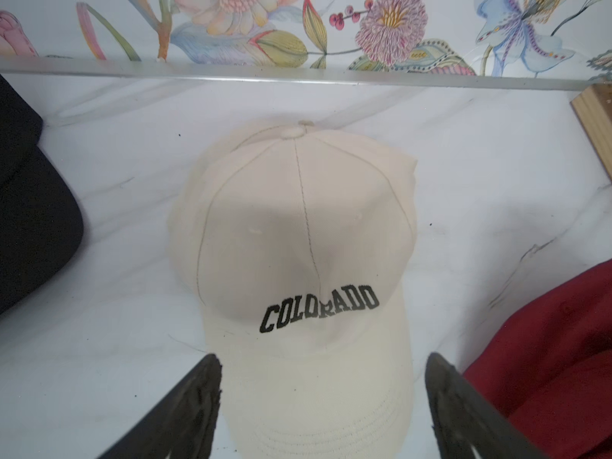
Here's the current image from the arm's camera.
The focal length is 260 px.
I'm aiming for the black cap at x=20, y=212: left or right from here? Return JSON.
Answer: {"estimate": "left"}
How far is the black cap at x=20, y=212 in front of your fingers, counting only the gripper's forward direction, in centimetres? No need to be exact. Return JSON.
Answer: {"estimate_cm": 13}
